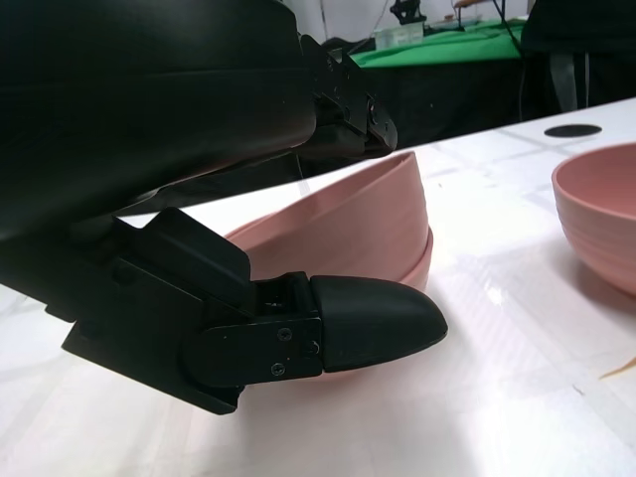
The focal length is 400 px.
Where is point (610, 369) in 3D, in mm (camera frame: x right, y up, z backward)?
(123, -56, -167)

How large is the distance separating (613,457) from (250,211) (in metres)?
0.365

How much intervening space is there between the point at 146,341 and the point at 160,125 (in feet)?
0.164

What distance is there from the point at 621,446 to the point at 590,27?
76.1 cm

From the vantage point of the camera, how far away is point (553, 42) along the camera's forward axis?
0.719 m

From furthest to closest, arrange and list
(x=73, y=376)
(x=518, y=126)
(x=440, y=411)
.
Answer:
(x=518, y=126), (x=73, y=376), (x=440, y=411)

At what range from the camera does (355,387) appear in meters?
0.185

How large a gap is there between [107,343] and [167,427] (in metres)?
0.123

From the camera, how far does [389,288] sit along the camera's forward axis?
112 millimetres

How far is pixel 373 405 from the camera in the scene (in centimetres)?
17.3

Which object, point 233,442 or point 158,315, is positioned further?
point 233,442

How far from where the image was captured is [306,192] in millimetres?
454

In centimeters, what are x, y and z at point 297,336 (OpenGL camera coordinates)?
(-0.6, -2.4, -9.6)

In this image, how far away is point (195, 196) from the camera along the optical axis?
811 millimetres

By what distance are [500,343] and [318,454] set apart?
10.2 cm

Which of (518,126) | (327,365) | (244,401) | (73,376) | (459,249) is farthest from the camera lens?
(518,126)

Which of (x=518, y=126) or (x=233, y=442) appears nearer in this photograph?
(x=233, y=442)

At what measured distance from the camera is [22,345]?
0.273 metres

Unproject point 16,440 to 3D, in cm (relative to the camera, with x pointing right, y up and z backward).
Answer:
(-15.2, -10.0, -19.3)

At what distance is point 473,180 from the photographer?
395 mm

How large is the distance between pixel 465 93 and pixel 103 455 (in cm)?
87.4

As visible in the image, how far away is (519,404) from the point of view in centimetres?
16.0

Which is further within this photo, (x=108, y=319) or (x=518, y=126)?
(x=518, y=126)
